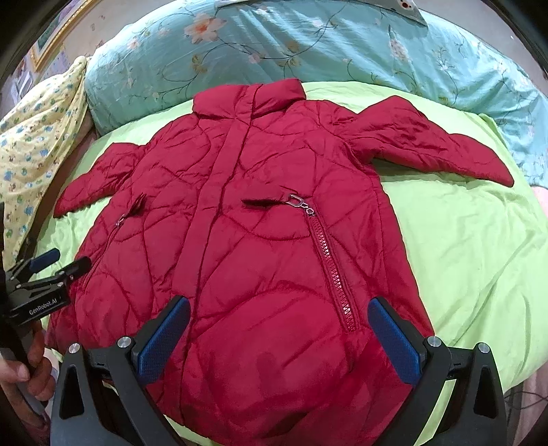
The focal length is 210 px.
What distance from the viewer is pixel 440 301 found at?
0.524 feet

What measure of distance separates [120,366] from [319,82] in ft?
2.014

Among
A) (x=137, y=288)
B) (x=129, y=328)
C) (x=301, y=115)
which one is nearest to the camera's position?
(x=129, y=328)

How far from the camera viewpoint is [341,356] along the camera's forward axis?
12.9 centimetres

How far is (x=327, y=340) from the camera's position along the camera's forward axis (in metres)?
0.139

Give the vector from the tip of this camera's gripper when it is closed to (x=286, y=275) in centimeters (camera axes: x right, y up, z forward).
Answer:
(0.7, 0.0, 5.7)

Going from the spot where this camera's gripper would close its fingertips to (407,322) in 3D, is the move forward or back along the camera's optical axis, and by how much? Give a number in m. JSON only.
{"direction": "back", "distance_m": 0.053}

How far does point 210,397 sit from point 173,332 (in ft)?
0.327

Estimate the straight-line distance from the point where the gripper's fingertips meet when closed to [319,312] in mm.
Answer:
48

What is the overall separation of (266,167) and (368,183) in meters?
0.138

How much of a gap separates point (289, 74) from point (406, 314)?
22.67 inches

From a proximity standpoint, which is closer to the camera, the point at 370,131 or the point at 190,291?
the point at 190,291

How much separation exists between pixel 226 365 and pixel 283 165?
243 mm

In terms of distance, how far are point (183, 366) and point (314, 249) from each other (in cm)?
16.9

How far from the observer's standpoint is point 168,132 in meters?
0.388

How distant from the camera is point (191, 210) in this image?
0.262m

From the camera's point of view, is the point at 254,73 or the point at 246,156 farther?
the point at 254,73

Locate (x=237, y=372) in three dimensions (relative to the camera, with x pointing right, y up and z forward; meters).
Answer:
(-0.031, -0.105, 0.135)

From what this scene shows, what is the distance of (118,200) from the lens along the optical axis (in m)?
0.302

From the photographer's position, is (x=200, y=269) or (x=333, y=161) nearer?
(x=200, y=269)

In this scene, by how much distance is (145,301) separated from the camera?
0.668 ft

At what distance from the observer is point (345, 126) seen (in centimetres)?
28.4

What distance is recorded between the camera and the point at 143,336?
0.068 metres

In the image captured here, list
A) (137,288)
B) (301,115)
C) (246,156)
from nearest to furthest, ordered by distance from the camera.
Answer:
1. (137,288)
2. (246,156)
3. (301,115)

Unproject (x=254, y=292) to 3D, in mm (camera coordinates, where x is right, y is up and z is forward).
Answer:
(-20, -51, 181)

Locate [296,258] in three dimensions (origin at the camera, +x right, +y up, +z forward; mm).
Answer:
(18, -22, 195)

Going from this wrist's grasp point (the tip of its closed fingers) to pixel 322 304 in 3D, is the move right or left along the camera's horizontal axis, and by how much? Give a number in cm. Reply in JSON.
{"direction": "right", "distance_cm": 3.5}
